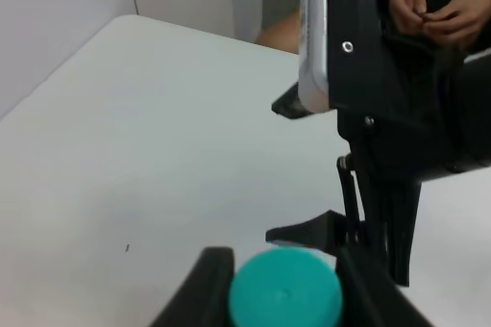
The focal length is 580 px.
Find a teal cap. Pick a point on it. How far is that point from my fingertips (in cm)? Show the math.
Where the fingertips would meet: pixel (285, 288), depth: about 12.4 cm
Teal cap: pixel (285, 292), depth: about 10.0 cm
Forward = object depth - fingertip depth = 10.0 - 12.4 = -2.4 cm
Right of the fingertips: about -0.1 cm
Down from the fingertips: about -0.5 cm
Distance = sqrt(forward^2 + right^2 + down^2) = sqrt((-2.4)^2 + (-0.1)^2 + (-0.5)^2) = 2.5 cm
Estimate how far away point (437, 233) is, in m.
0.536
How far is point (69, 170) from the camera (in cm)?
58.0
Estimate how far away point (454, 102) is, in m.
0.250
